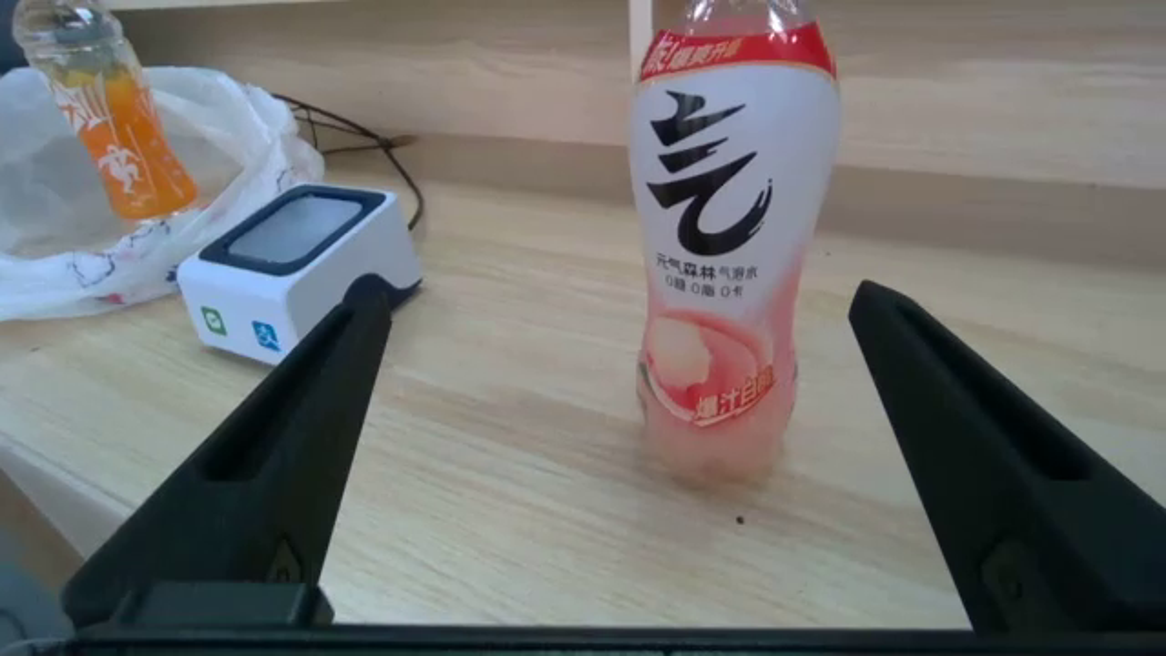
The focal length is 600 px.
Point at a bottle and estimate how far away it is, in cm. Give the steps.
Position in the image: (731, 256)
Opposite edges: (644, 242), (809, 242)
Size in pixels = 809 - 644 = 165 px
Actual size ≈ 5.4 cm
Depth = focal length × actual size / size in pixels = 600 × 5.4 / 165 = 19.6 cm
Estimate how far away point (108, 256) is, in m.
0.418
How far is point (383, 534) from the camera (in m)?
0.262
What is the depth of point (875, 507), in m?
0.246
